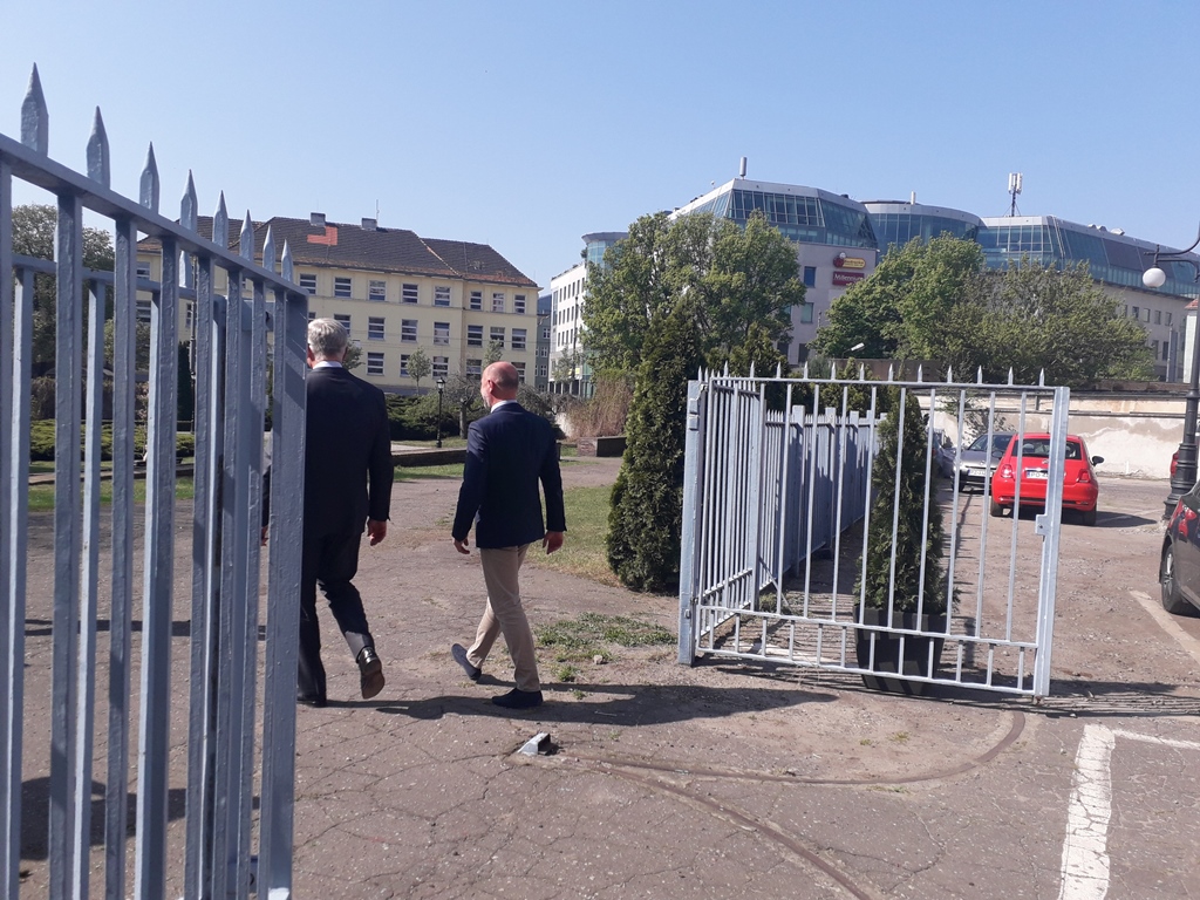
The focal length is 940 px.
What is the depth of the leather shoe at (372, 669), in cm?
442.3
